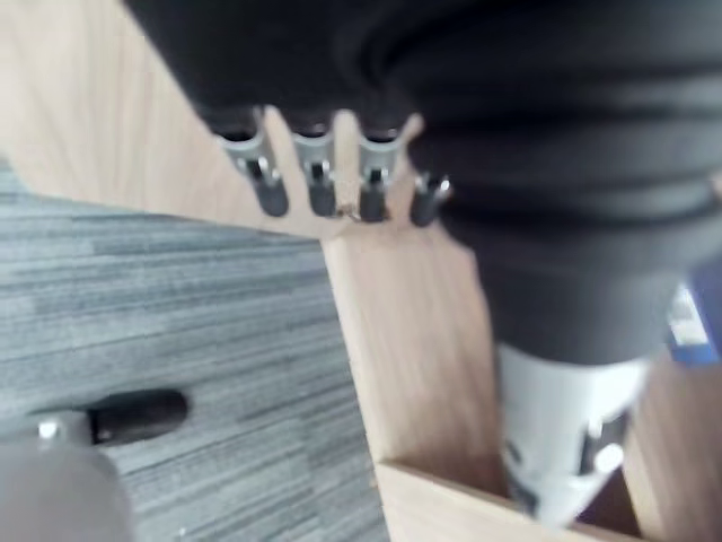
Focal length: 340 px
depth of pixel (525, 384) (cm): 6.3
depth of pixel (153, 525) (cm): 45.4
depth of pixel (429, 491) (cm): 47.8
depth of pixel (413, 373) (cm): 64.4
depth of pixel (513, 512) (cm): 35.7
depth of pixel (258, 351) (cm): 57.7
